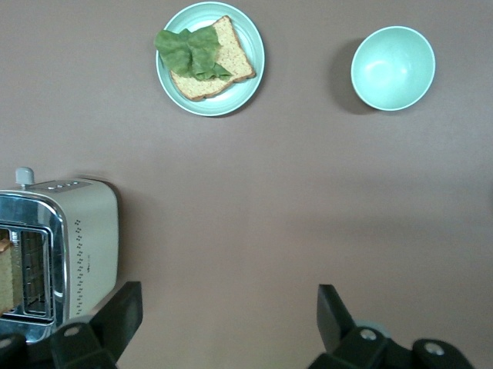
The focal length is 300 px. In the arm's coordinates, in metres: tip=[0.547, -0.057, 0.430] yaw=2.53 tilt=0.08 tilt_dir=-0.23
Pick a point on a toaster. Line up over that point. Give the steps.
Toaster: at (58, 246)
Going straight down, the gripper lands at: (259, 193)
Error right in the image ≈ -0.301 m
Error up in the image ≈ -0.055 m
Image right, in the arm's axes = (cos(yaw), sin(yaw)) = (cos(2.53), sin(2.53)) = (-0.819, 0.574)
Image up, in the arm's axes = (-sin(yaw), cos(yaw)) = (-0.574, -0.819)
Move = error right * image right + error up * image up = -0.301 * (-0.819, 0.574) + (-0.055) * (-0.574, -0.819) = (0.278, -0.128) m
Target = tip + move = (0.547, -0.057) + (0.278, -0.128) = (0.825, -0.185) m
Distance to move = sqrt(0.278^2 + (-0.128)^2) = 0.306 m
Lined up to begin with (within 0.02 m)? 0.306 >= 0.02, so no
